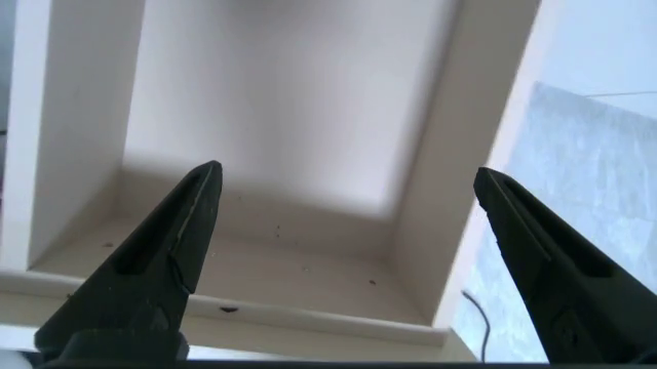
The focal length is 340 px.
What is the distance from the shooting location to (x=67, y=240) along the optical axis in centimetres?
28.0

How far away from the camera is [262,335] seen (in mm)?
244

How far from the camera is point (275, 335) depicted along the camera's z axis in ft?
0.816

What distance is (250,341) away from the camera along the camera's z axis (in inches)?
9.20

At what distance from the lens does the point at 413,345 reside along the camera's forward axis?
27.7 centimetres

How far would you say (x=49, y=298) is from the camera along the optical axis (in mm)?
233

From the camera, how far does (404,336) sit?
0.277 meters

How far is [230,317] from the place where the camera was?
0.808ft
